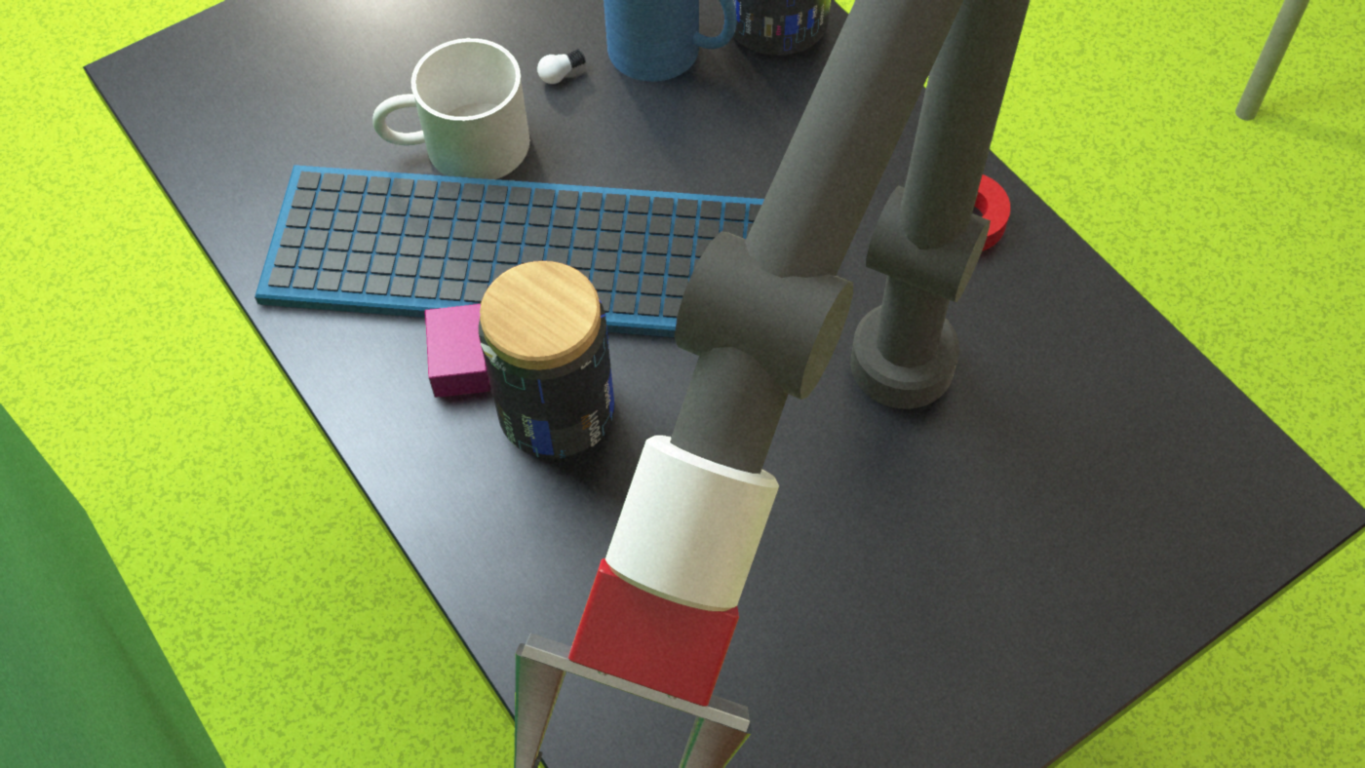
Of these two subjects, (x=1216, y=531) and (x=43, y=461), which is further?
(x=43, y=461)

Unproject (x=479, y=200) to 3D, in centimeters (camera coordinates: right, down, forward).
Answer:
(-16.1, -14.5, 119.6)

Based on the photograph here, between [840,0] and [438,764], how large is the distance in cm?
121.4

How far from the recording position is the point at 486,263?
1.16 metres

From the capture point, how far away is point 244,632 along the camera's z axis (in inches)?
66.35

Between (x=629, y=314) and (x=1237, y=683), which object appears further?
(x=1237, y=683)

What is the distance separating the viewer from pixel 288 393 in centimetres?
184.5

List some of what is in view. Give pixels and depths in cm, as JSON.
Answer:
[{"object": "jar", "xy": [547, 359], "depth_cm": 98.0}, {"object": "mug", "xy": [465, 93], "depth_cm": 125.2}]

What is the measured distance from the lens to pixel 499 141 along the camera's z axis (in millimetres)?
1194

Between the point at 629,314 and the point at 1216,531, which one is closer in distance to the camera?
the point at 1216,531

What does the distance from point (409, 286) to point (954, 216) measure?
434 mm

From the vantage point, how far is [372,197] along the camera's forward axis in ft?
3.93

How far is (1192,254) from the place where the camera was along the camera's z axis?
1.94 meters

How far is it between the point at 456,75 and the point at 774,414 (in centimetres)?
64.5

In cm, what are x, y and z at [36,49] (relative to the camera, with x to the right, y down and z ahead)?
(-91.6, -47.5, 214.4)

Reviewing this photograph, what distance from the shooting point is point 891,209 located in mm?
977

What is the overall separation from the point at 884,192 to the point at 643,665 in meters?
0.62

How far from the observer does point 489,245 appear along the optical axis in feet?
3.85
